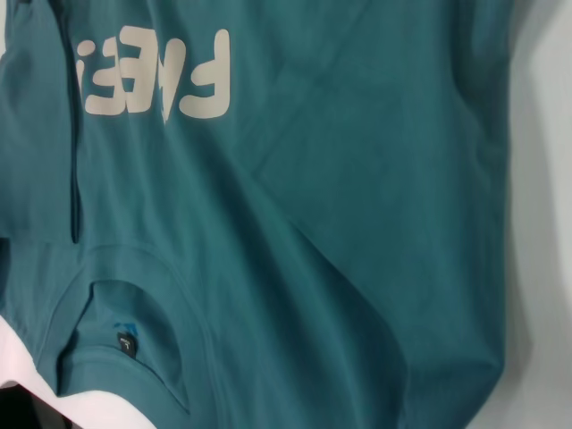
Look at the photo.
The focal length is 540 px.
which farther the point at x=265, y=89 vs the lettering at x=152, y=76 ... The lettering at x=152, y=76.
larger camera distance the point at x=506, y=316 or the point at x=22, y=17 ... The point at x=22, y=17.
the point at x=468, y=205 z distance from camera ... 20 centimeters.
